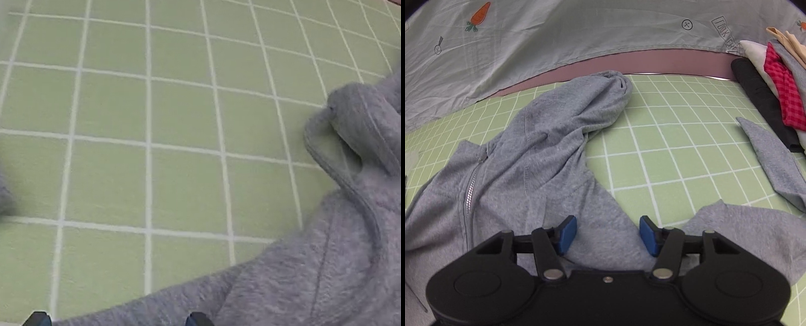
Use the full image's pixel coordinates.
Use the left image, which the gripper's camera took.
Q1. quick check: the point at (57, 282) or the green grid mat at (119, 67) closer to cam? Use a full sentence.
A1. Of the green grid mat at (119, 67) and the point at (57, 282), the one nearer the lens is the point at (57, 282).

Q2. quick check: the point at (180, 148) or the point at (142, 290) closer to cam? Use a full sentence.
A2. Of the point at (142, 290) and the point at (180, 148), the one nearer the lens is the point at (142, 290).

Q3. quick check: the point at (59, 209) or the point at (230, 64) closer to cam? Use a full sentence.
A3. Of the point at (230, 64) and the point at (59, 209), the one nearer the lens is the point at (59, 209).

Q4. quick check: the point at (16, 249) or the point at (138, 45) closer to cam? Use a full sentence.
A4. Of the point at (138, 45) and the point at (16, 249), the one nearer the lens is the point at (16, 249).

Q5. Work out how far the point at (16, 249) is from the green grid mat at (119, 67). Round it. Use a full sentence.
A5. The point at (16, 249) and the green grid mat at (119, 67) are 12 centimetres apart.

